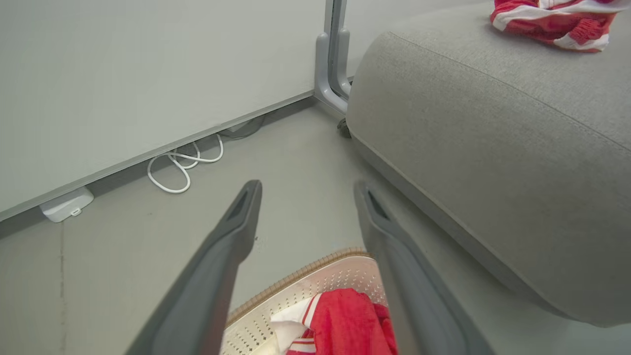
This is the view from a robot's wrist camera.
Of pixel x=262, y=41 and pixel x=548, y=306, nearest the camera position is pixel x=548, y=306.
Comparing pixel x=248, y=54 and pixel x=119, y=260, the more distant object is pixel x=248, y=54.
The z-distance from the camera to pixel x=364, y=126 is 0.526 meters.
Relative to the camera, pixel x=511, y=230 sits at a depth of 0.336 meters.
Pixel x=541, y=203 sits 0.293 meters from the camera.
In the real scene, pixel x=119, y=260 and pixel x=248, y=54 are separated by 0.522 meters, point to point.
